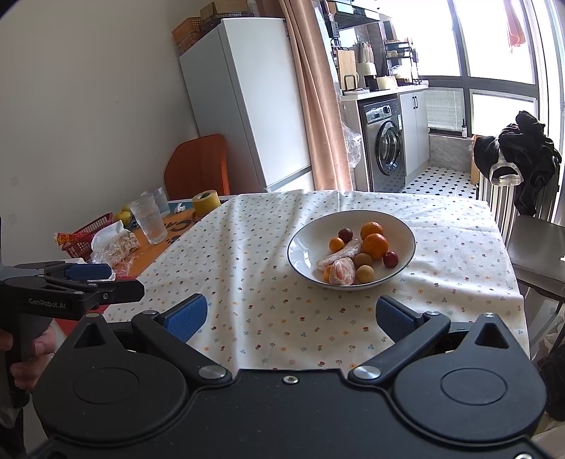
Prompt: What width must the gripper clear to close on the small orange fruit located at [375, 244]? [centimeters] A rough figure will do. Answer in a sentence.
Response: The true width of the small orange fruit located at [375, 244] is 4cm.

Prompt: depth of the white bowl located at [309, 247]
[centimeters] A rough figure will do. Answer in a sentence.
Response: The white bowl located at [309, 247] sits 47cm from the camera.

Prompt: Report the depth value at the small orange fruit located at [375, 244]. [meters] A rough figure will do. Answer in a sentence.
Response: The small orange fruit located at [375, 244] lies at roughly 0.40m from the camera.

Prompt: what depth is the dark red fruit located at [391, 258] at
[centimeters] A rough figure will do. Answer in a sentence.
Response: The z-distance from the camera to the dark red fruit located at [391, 258] is 38cm.

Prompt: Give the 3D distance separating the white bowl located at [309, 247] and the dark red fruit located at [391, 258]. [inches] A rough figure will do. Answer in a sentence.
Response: The segment joining the white bowl located at [309, 247] and the dark red fruit located at [391, 258] has a length of 6in.

